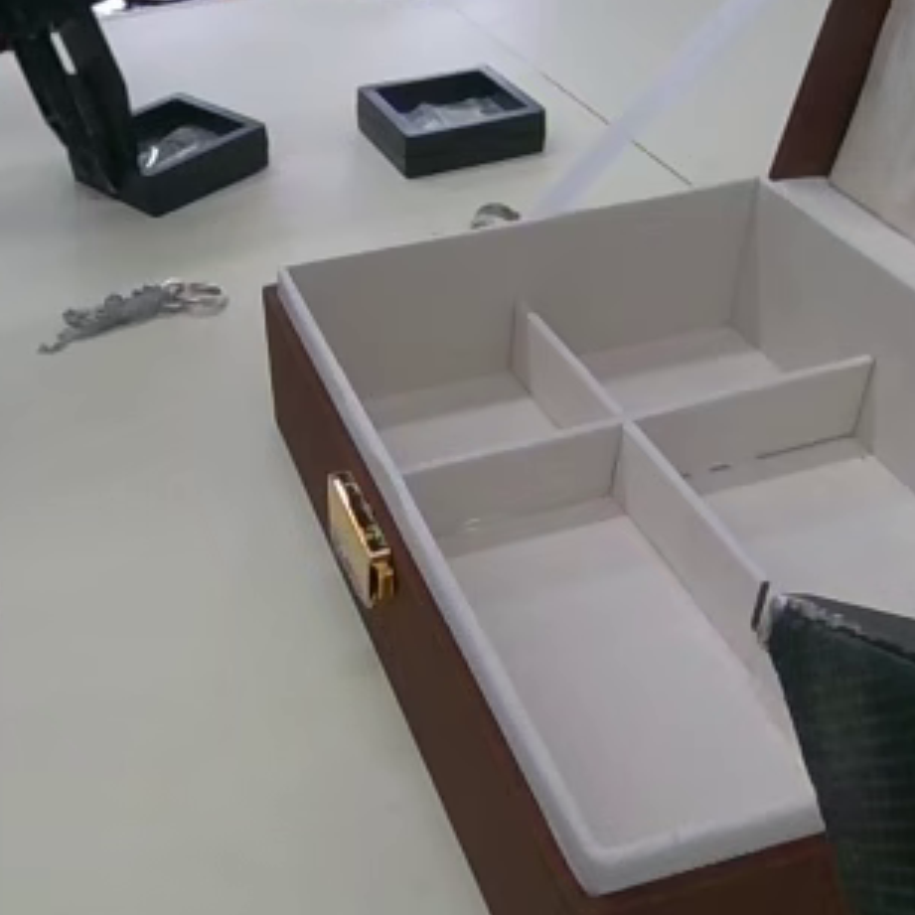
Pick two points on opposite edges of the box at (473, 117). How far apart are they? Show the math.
True span ≈ 8.1 cm
Edges: (363, 136), (540, 107)
Apparent span = √((540 - 363)² + (136 - 107)²) = 179 px
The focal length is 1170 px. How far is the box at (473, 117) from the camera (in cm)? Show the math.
Distance from the camera = focal length · true span / apparent span = 1170 · 8.1 / 179 = 52.9 cm
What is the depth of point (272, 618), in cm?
31.3
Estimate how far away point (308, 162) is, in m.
0.54
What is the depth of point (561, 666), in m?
0.28
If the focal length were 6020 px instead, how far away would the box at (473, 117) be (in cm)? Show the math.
Distance from the camera = focal length · true span / apparent span = 6020 · 8.1 / 179 = 272.4 cm
